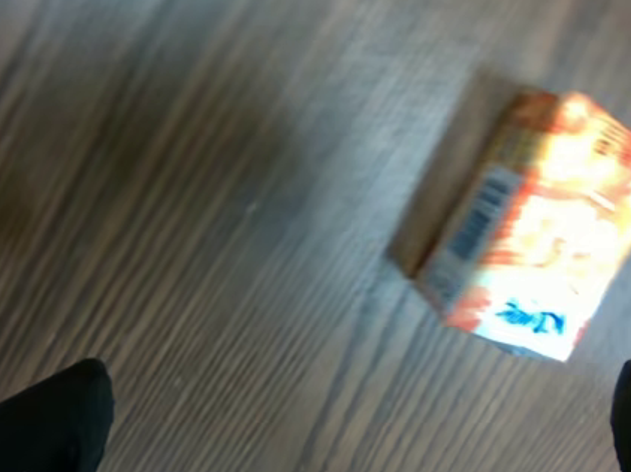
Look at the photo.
**Question:** Determine the physical width of the box. Tell me briefly.
**Answer:** I'd say 5.3 cm.

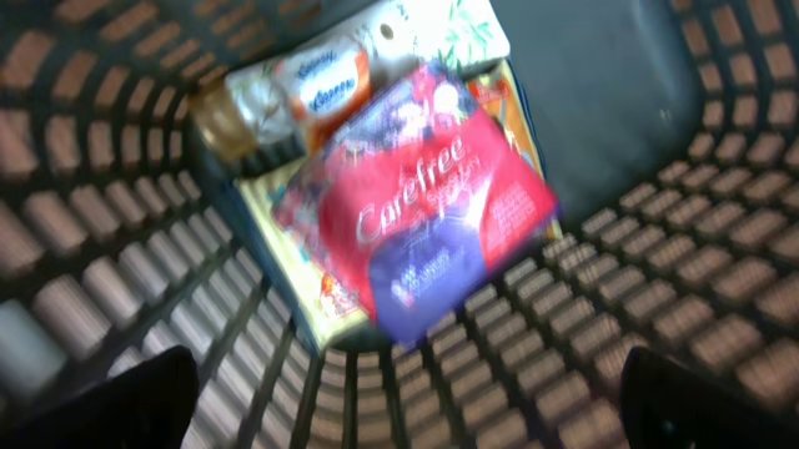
**Question:** Determine the physical width of the packet at (408,207). Tell me briefly.
**Answer:** I'd say 12.3 cm.

